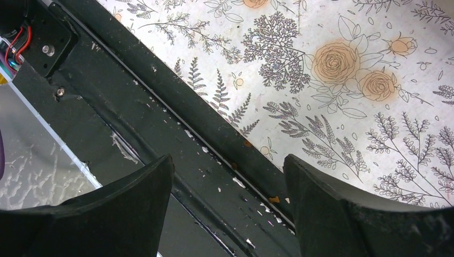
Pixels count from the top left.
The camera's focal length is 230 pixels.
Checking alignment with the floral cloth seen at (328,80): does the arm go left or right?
right
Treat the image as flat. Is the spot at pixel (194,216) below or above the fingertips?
below
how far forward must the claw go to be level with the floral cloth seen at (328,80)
9.1cm
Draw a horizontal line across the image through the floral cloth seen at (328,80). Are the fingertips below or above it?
below
